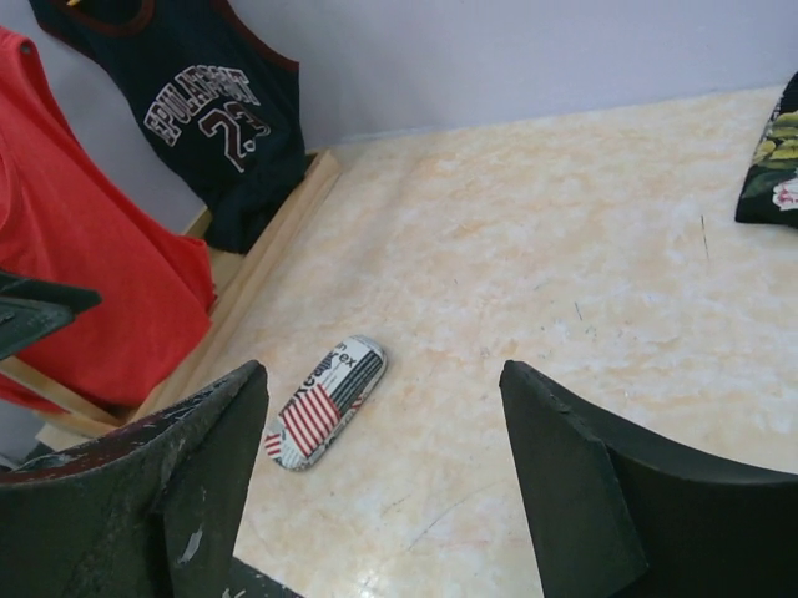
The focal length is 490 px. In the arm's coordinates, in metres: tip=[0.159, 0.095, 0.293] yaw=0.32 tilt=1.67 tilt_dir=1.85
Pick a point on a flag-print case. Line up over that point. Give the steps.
Flag-print case: pixel (337, 389)
Spot straight below the gripper: below the image
Error right in the image ≈ -0.165 m
Error up in the image ≈ 0.207 m
Image right, in the arm's axes = (cos(yaw), sin(yaw)) = (cos(0.32), sin(0.32)) = (0.949, 0.315)
Image up, in the arm's axes = (-sin(yaw), cos(yaw)) = (-0.315, 0.949)
Move = error right × image right + error up × image up = -0.165 × (0.949, 0.315) + 0.207 × (-0.315, 0.949) = (-0.222, 0.144) m
Target = tip + move = (0.159, 0.095) + (-0.222, 0.144) = (-0.063, 0.239) m
Distance to move = √((-0.222)² + 0.144²) = 0.265 m
Already lined up (within 0.02 m)? 0.265 ≥ 0.02, so no
